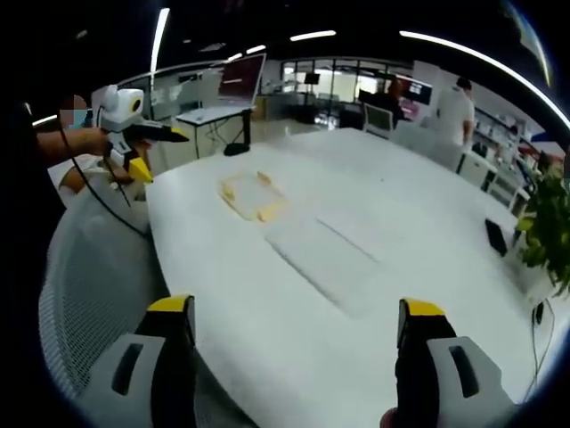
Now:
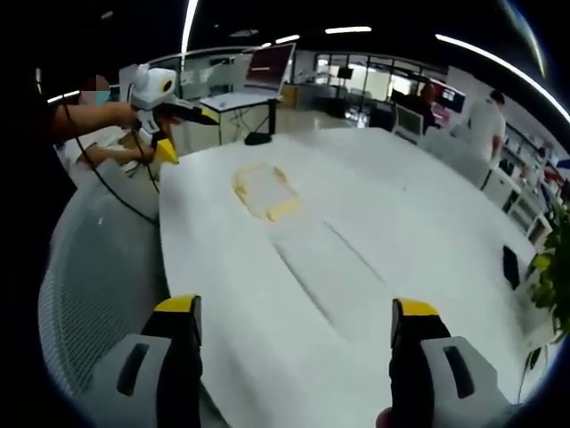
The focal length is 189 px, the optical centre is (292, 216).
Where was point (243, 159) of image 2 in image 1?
[225, 168]
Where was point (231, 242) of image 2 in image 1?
[227, 246]
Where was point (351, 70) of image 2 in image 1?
[317, 76]
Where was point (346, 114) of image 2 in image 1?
[316, 119]
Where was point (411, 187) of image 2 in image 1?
[389, 178]
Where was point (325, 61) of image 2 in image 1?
[291, 69]
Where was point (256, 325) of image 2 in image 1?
[267, 321]
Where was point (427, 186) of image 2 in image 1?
[404, 176]
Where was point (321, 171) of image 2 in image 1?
[303, 172]
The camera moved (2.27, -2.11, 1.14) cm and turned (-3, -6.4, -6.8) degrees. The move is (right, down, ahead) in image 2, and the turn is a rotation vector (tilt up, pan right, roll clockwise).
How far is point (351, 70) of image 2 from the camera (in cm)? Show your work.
In image 1: (317, 76)
Lens distortion: too large to triangulate
Depth by eye: about 342.2 cm
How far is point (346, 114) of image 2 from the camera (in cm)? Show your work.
In image 1: (316, 119)
Lens distortion: too large to triangulate
Depth by eye: about 415.2 cm
